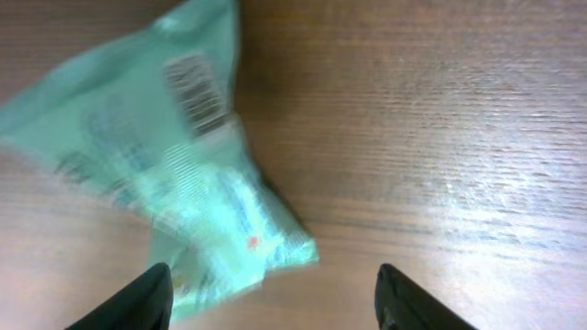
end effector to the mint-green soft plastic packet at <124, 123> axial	1.2 centimetres
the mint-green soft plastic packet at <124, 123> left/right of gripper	left
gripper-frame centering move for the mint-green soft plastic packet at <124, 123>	4.0 centimetres left; 4.5 centimetres up
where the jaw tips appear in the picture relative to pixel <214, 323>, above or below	above
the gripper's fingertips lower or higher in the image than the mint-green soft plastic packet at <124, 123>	lower
